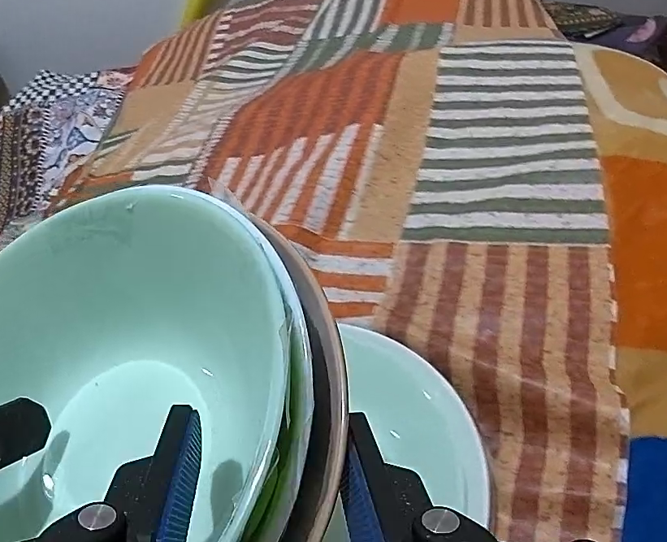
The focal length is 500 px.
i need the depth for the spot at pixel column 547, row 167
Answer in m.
0.301
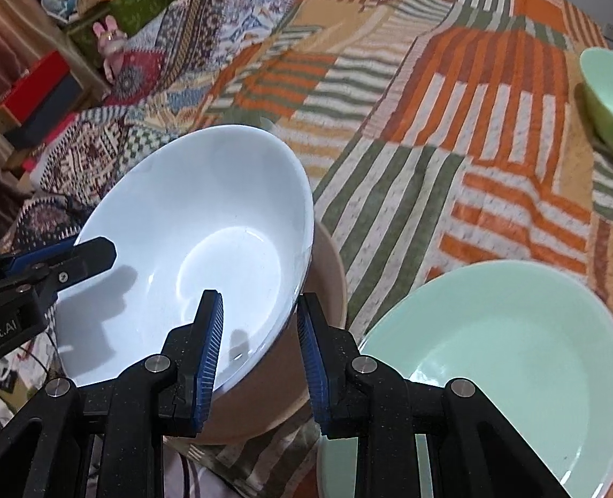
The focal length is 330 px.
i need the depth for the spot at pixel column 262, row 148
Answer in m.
0.147
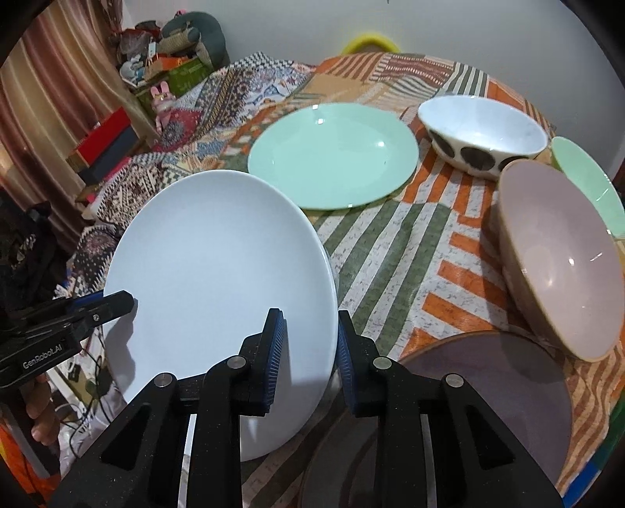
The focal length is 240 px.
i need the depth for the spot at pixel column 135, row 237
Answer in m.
0.158
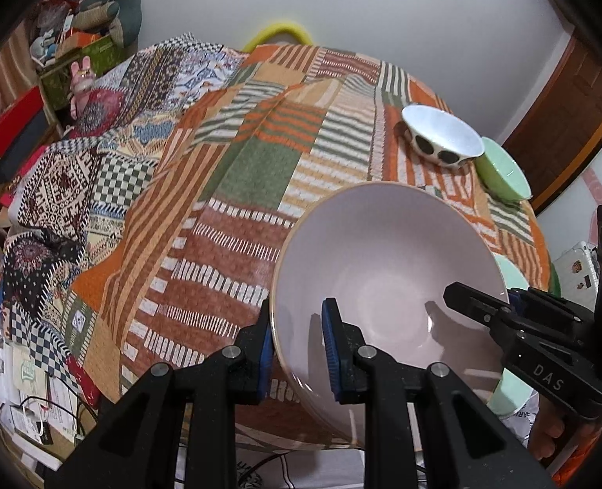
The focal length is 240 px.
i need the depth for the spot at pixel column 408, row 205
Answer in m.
0.151
